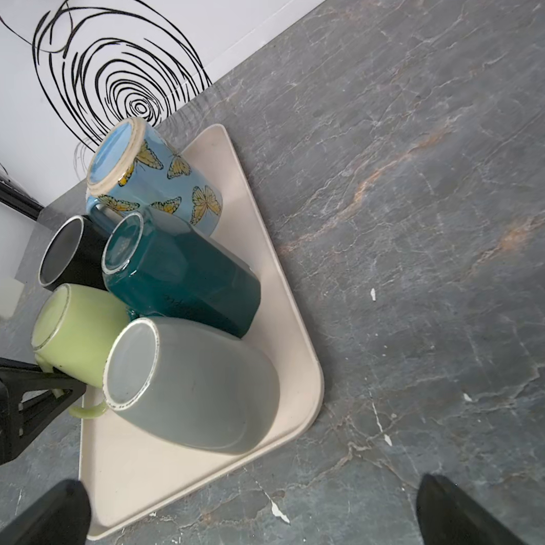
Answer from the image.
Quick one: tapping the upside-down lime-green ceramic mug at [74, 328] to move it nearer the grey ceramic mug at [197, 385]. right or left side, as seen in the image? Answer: left
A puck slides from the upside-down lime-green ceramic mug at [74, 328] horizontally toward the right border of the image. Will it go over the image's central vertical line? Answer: yes
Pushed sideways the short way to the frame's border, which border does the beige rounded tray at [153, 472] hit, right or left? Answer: left
